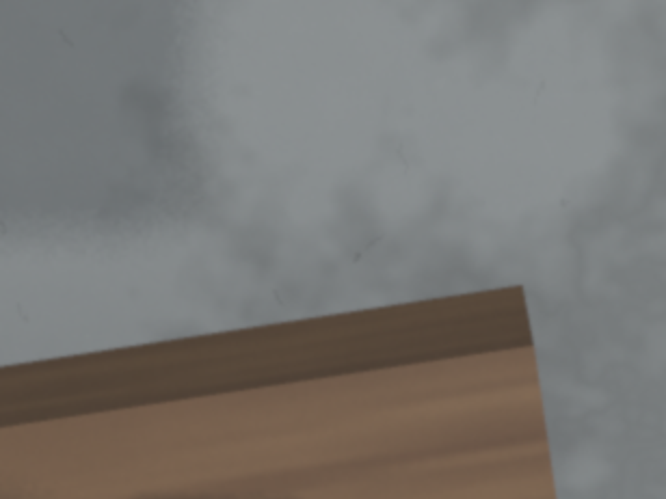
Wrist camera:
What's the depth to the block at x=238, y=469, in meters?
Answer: Maybe 0.13 m.
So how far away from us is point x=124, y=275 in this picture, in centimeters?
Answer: Estimated at 14 cm.
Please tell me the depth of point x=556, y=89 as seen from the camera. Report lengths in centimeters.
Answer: It's about 13 cm away.
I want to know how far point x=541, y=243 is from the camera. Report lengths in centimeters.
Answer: It's about 14 cm away.
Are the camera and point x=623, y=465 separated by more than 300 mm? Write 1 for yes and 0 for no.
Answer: 0
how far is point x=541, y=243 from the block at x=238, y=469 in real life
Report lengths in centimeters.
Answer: About 4 cm.
